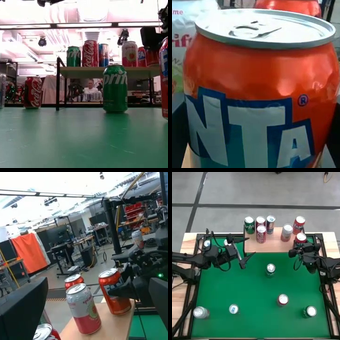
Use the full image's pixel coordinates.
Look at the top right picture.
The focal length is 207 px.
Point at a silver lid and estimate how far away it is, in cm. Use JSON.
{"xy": [260, 22], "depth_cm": 8.0}
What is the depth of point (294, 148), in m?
0.068
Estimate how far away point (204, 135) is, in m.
0.071
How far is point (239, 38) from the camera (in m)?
0.061
